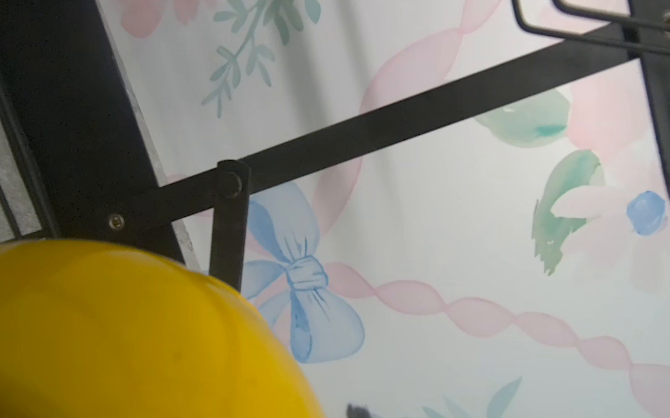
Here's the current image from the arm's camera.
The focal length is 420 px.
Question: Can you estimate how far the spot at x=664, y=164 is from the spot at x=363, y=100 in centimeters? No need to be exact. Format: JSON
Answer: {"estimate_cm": 19}

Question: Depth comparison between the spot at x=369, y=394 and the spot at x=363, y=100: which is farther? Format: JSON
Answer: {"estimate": "spot at x=369, y=394"}

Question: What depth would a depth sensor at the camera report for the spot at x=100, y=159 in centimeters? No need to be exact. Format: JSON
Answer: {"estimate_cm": 15}

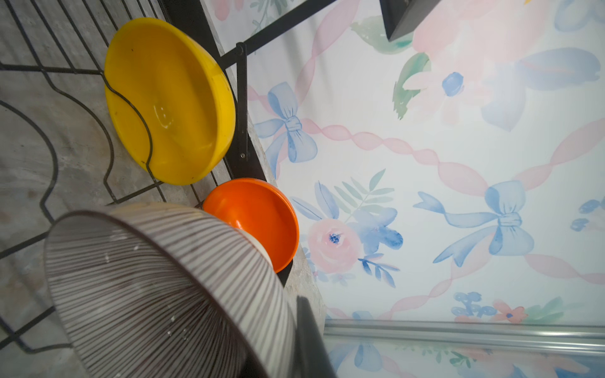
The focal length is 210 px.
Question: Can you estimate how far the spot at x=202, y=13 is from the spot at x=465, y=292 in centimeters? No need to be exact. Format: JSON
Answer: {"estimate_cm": 64}

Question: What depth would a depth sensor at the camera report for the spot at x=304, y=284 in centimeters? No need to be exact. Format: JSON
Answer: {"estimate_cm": 48}

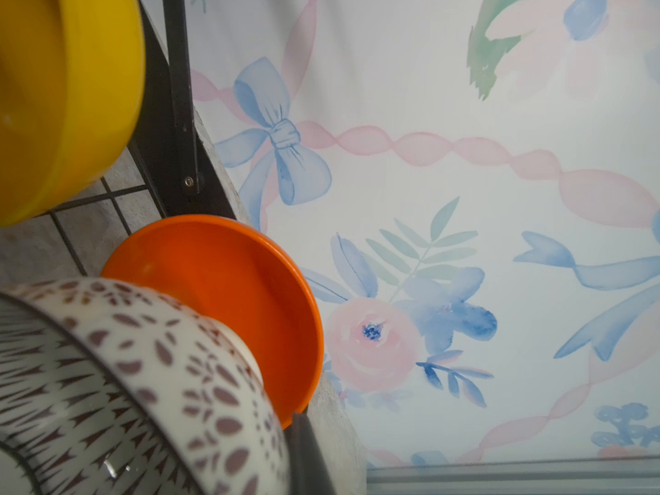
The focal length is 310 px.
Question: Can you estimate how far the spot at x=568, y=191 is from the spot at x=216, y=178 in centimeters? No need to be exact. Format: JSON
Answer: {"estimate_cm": 33}

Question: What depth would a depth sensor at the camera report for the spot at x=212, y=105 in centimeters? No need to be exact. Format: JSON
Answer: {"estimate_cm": 31}

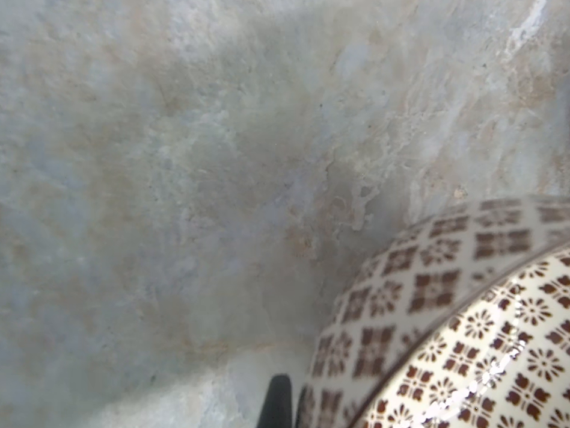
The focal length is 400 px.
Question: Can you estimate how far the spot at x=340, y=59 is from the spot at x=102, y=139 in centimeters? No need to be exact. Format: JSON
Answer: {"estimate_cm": 8}

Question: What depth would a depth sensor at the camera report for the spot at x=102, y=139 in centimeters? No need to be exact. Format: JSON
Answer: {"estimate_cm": 11}

